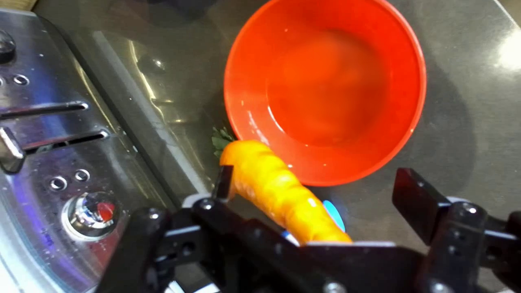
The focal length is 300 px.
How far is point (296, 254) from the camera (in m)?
0.083
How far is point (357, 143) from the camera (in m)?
0.241
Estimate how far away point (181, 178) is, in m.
0.323
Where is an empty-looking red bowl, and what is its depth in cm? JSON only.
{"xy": [326, 77], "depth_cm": 24.6}
